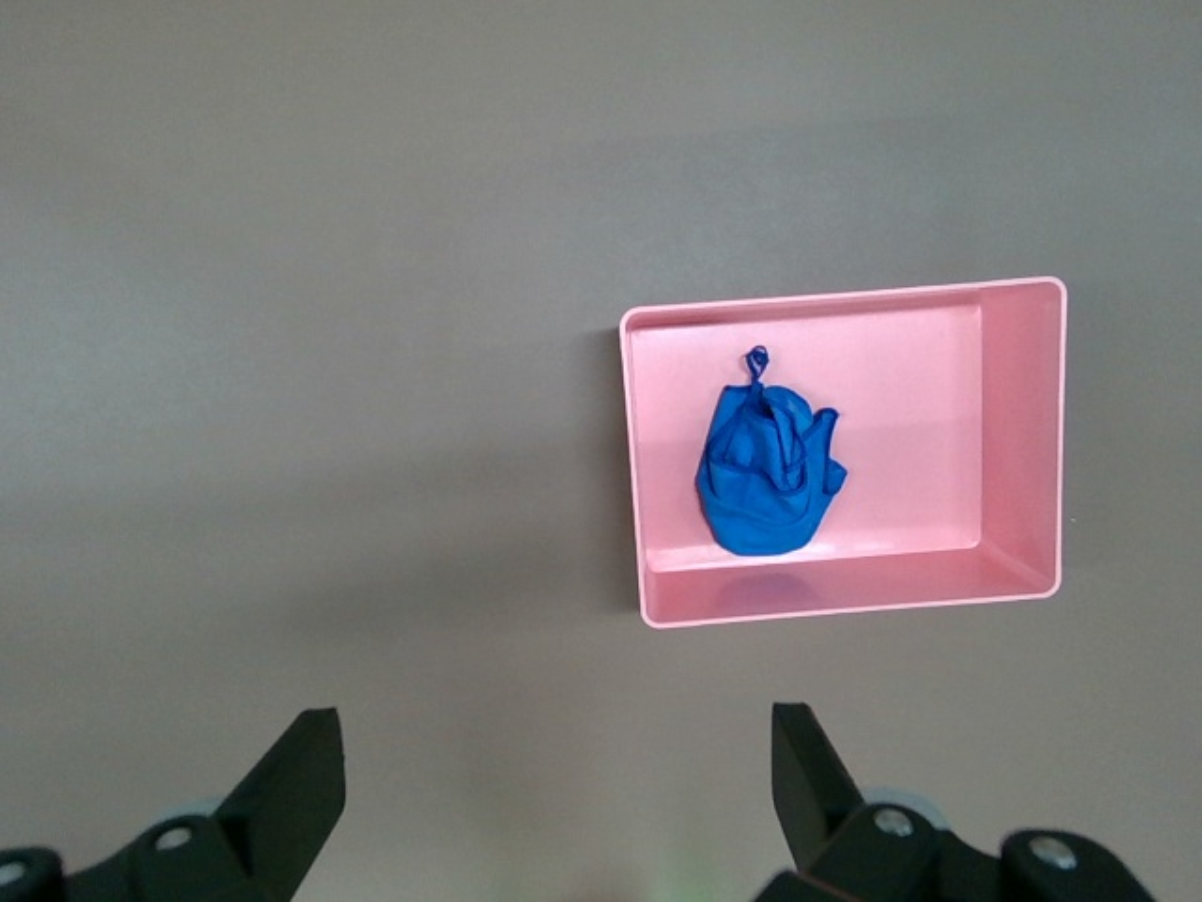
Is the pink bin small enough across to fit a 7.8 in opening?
no

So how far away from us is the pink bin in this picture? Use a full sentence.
Looking through the camera, the pink bin is about 24.3 in away.

